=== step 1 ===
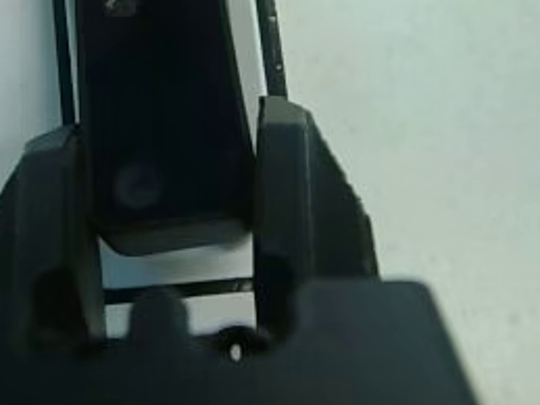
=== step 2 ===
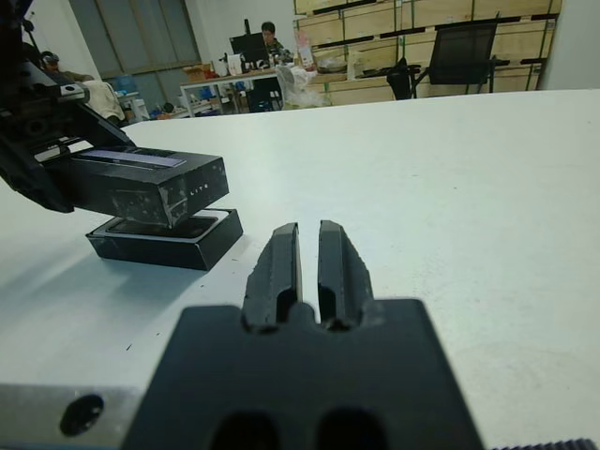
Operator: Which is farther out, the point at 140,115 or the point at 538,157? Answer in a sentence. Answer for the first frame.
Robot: Of the point at 140,115 and the point at 538,157, the camera is farther from the point at 538,157.
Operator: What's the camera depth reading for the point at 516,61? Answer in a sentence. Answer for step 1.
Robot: The depth of the point at 516,61 is 172 mm.
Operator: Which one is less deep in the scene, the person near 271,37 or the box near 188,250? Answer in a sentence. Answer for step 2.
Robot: Measured from the camera, the closer of the person near 271,37 and the box near 188,250 is the box.
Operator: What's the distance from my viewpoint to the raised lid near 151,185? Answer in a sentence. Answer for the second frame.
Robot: From where the picture was taken, the raised lid near 151,185 is about 156 mm away.
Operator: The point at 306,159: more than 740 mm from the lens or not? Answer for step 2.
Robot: no
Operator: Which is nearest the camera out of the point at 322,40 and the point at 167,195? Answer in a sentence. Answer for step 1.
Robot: Looking at the point at 322,40 and the point at 167,195, the camera sits closer to the point at 167,195.
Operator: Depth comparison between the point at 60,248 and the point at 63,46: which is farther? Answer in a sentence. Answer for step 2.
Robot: For the point at 60,248 versus the point at 63,46, the deeper object is the point at 63,46.
